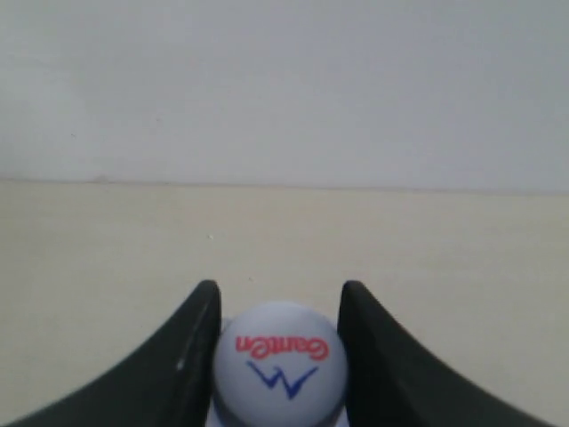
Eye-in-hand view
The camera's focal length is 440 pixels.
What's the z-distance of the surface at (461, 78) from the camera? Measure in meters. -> 0.447 m
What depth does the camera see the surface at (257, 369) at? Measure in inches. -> 3.9 in
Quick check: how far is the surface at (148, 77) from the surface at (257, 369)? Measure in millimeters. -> 404 mm
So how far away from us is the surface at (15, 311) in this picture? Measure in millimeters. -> 410 mm
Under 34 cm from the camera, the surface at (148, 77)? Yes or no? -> No
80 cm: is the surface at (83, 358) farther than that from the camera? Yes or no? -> No
